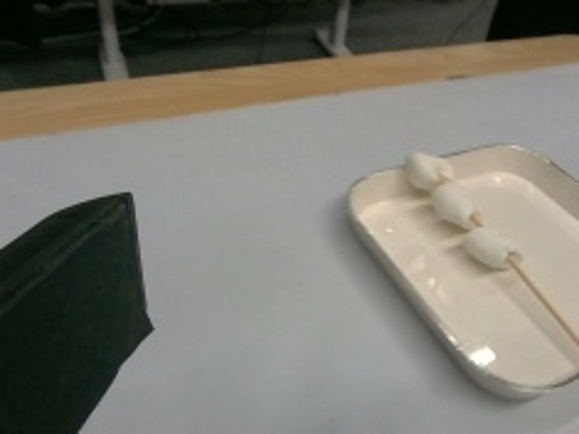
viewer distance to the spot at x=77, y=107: 41.1 cm
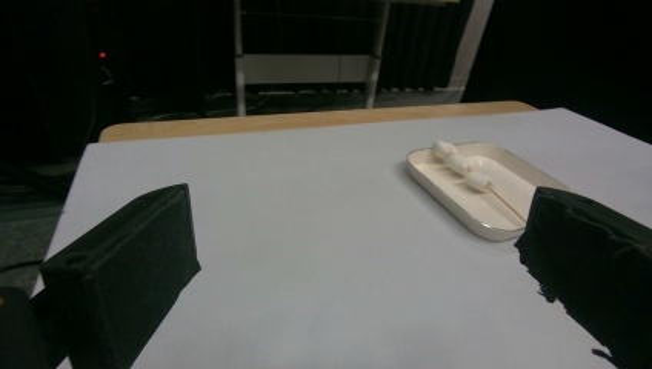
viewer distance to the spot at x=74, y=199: 30.3 cm
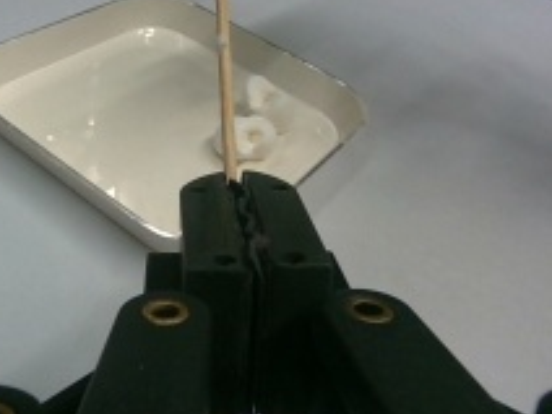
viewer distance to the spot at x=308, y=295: 7.7 cm
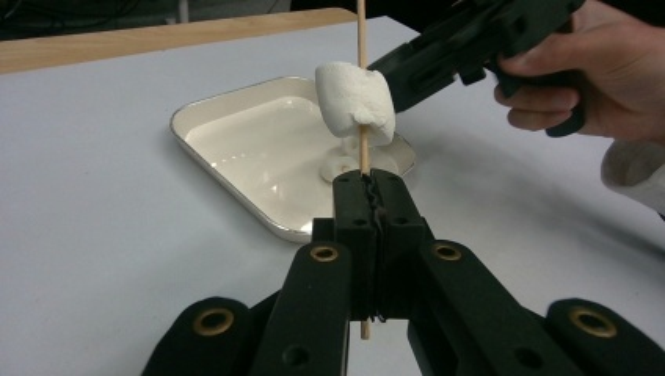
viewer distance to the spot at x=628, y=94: 20.8 cm
